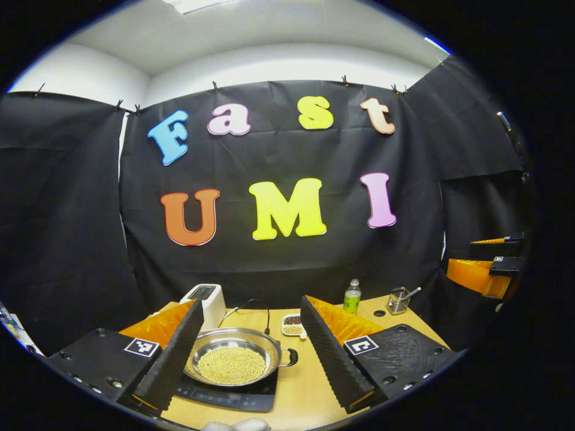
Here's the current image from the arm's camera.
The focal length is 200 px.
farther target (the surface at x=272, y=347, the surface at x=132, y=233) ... The surface at x=132, y=233
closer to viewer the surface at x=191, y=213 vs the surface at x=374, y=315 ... The surface at x=374, y=315
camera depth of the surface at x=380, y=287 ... 84.7 centimeters
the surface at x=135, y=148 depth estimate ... 79.4 centimeters
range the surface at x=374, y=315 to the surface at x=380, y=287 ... 26.8 centimeters
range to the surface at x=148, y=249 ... 78.6 centimeters
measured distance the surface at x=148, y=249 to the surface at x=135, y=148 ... 69.2 centimeters
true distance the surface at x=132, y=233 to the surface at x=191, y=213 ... 38.3 centimeters
